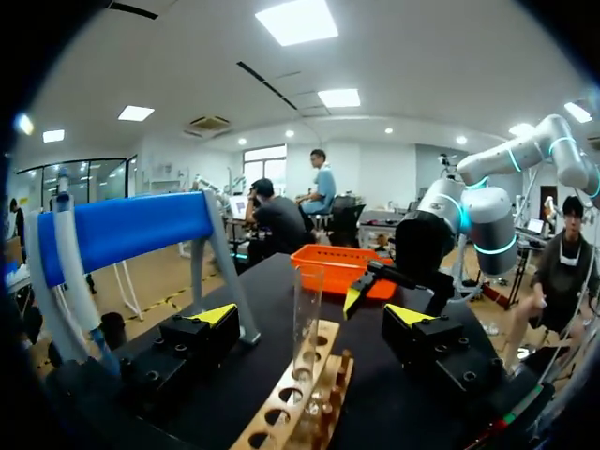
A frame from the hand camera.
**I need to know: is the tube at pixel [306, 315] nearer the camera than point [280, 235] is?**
yep

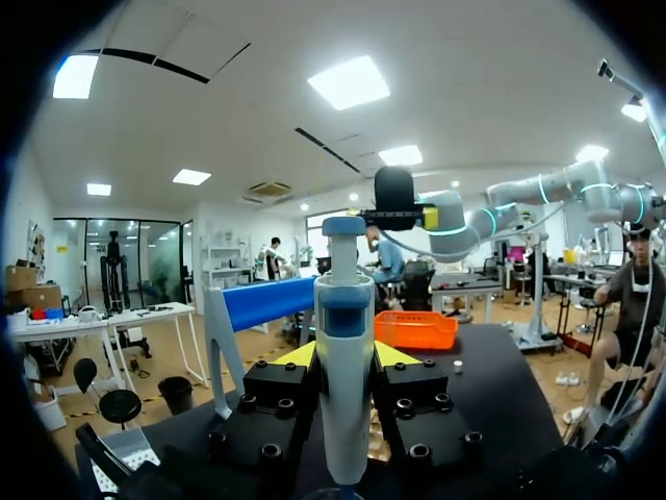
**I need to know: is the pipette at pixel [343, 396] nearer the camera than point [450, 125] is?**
yep

